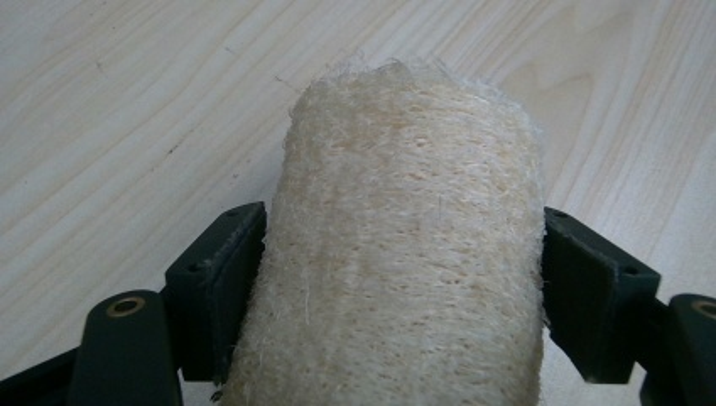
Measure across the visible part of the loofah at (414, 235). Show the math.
True size: about 5.6 cm
Edge pixels: (269, 233), (541, 237)
Apparent size = sqrt((541 - 269)^2 + (237 - 233)^2) = 272 px
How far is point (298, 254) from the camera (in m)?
0.07
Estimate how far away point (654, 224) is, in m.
0.13
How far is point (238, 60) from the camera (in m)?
0.15
